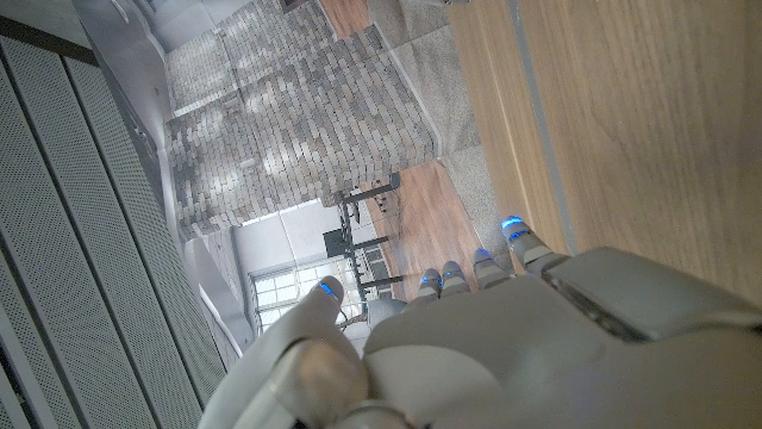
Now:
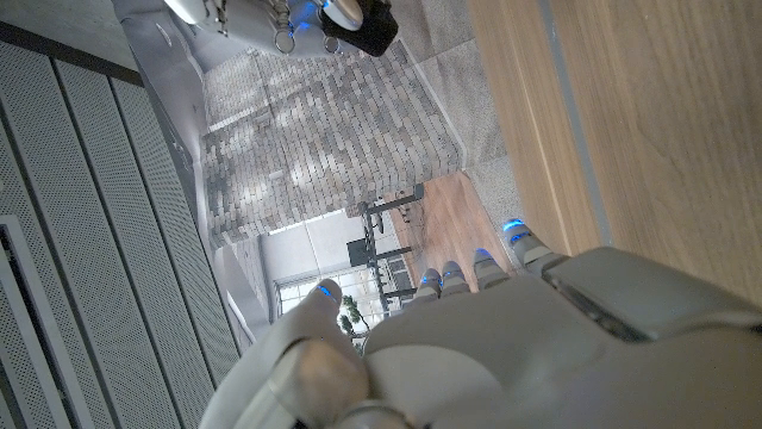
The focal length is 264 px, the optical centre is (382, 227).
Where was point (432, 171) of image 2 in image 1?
[408, 159]
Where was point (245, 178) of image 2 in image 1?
[215, 166]
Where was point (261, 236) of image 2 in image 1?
[233, 227]
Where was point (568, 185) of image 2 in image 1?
[533, 172]
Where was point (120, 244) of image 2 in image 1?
[82, 238]
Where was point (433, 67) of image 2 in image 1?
[408, 53]
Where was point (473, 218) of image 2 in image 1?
[448, 207]
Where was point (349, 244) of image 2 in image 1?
[325, 235]
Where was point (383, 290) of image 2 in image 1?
[361, 280]
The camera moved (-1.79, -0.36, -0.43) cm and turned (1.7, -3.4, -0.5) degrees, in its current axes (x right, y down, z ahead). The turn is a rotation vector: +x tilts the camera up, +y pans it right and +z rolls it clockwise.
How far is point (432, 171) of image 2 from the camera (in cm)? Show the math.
Same point in image 1: (408, 159)
Lens distortion: small
With the camera's turn undone = (408, 159) rotated by (-1.7, 3.4, 0.5) degrees = (424, 167)
Shift in x = 424 - 432 = -8 px, too small to triangulate
Depth: about 58.5 cm
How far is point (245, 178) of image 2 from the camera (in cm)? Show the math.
Same point in image 1: (215, 166)
Lens distortion: small
With the camera's turn undone = (215, 166) rotated by (-1.7, 3.4, 0.5) degrees = (238, 175)
Shift in x = 238 - 245 = -7 px, too small to triangulate
Depth: about 69.9 cm
